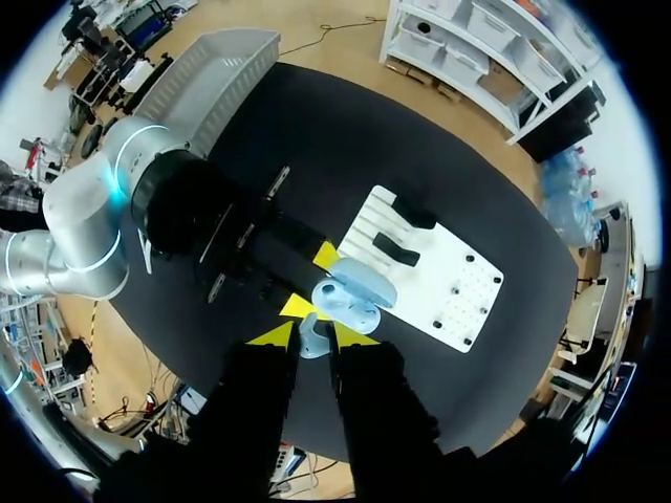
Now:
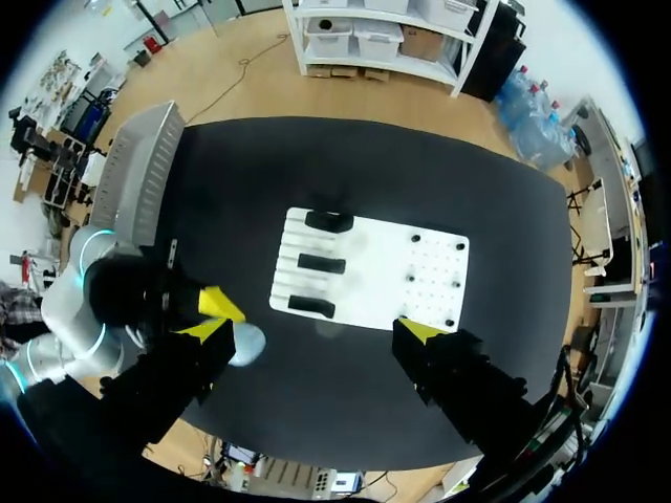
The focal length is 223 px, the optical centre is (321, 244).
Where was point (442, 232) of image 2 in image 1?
[489, 262]
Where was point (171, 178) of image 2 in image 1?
[245, 105]
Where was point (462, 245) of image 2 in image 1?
[498, 280]
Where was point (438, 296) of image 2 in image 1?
[468, 314]
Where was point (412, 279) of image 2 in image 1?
[456, 292]
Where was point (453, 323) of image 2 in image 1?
[470, 343]
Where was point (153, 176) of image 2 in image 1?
[232, 95]
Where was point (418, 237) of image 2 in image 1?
[472, 258]
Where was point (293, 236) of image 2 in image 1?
[372, 213]
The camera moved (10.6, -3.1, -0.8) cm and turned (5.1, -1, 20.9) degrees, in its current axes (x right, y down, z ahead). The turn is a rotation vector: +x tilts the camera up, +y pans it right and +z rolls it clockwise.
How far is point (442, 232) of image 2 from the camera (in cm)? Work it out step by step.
Same point in image 1: (489, 262)
Lens distortion: too large to triangulate
Depth by eye ≈ 31.6 cm
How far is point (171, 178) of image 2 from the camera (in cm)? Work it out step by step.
Same point in image 1: (245, 105)
Lens distortion: too large to triangulate
Depth by eye ≈ 38.6 cm
